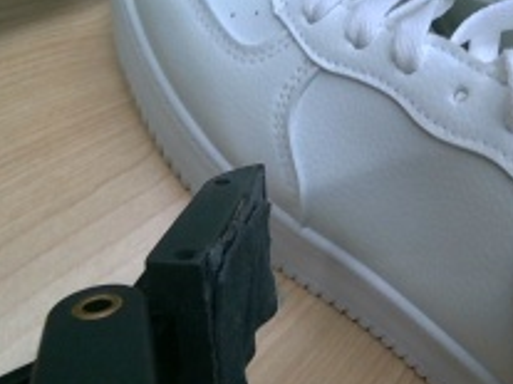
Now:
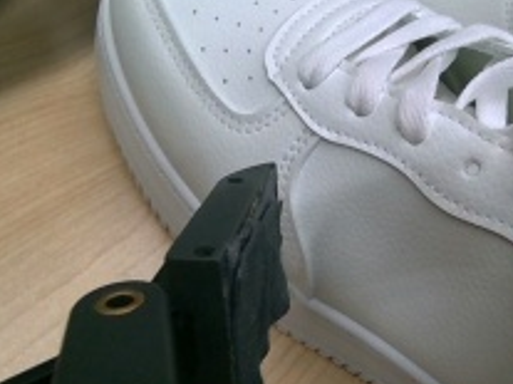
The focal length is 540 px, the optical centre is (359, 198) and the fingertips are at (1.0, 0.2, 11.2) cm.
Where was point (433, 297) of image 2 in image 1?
[418, 222]
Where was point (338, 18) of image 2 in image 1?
out of view
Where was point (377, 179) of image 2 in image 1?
[371, 107]
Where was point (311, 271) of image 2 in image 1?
[304, 198]
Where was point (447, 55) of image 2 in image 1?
[443, 0]
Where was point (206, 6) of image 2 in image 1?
out of view
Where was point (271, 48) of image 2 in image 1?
out of view
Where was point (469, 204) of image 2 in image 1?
[456, 128]
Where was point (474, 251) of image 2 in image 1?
[459, 174]
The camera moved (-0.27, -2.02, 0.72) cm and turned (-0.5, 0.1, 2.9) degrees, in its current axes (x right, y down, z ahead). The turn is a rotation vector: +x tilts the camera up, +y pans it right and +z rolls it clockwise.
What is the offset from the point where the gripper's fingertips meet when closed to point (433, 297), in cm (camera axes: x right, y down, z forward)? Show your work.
Match in image 1: (418, 222)
Lens distortion: small
Without the rotation = (418, 222) rotated by (0.5, -0.1, -2.9) degrees = (418, 214)
Shift in y = 214 − 297 = -83 px
Pixels from centre = 214 − 198 = 16 px
Depth = (focal length × move down − pixels from centre × move ahead) / shift = (540 × (-2.02) − 16 × 0.72) / (-83) = (-1090.8 − 11.52) / (-83) = -1102.32 / (-83) = 13.3 cm
Right of the camera = (x − centre x) × depth / focal length = (433 − 359) × 13.3 / 540 = 1.8 cm
Down from the camera = (y − centre y) × depth / focal length = (297 − 198) × 13.3 / 540 = 2.4 cm
From the fingertips = (right, down, depth) − fingertips = (1.8, 2.4, 13.3) − (1.0, 0.2, 11.2) = (0.8, 2.2, 2.1) cm
If I closed now, would that point be between the fingertips? no
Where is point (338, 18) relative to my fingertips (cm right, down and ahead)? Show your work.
Match in image 1: out of view, so can't triangulate
Depth by eye ≈ 15.3 cm
Right of the camera = (x − centre x) × depth / focal length = (338 − 359) × 15.3 / 540 = -0.6 cm
Down from the camera = (y − centre y) × depth / focal length = (18 − 198) × 15.3 / 540 = -5.1 cm
From the fingertips = (right, down, depth) − fingertips = (-0.6, -5.1, 15.3) − (1.0, 0.2, 11.2) = (-1.6, -5.3, 4.1) cm
If I closed now, would that point be between the fingertips? no
